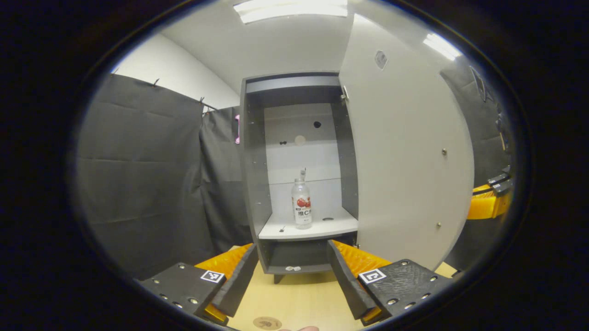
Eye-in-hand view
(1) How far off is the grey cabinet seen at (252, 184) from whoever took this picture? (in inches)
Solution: 18.7 inches
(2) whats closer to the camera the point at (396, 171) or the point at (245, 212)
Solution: The point at (396, 171)
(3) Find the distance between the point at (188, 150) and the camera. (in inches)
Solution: 38.5 inches
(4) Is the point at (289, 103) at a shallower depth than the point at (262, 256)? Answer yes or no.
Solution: No
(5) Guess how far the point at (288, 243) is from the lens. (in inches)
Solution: 27.7 inches
